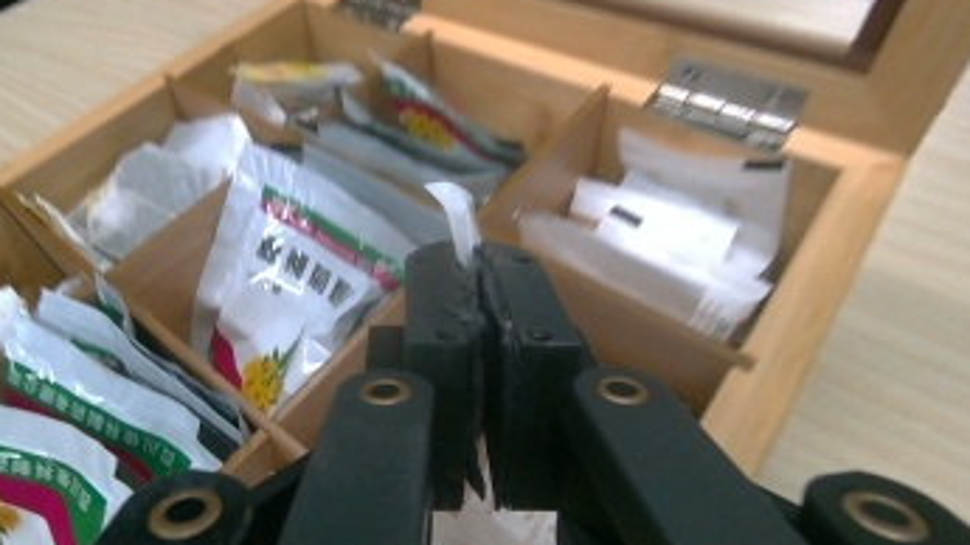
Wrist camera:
**how wide the hinge at pixel (746,108) is?
Options: 46 mm | 29 mm | 18 mm**
18 mm

**Give me the longest visible dimension of the hinge at pixel (746,108).
Options: 54 mm | 37 mm | 25 mm**
37 mm

**Which is closest to the camera between the hinge at pixel (746,108) and the white packet at pixel (18,490)?
Options: the hinge | the white packet**
the white packet

**How far is the hinge at pixel (746,108) to the white packet at pixel (18,490)?
Options: 715 mm | 209 mm | 386 mm | 1324 mm**
209 mm

